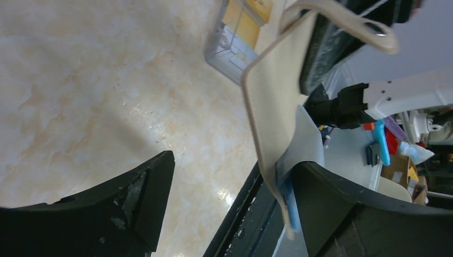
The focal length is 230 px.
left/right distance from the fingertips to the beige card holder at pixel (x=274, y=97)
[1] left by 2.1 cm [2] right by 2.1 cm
2
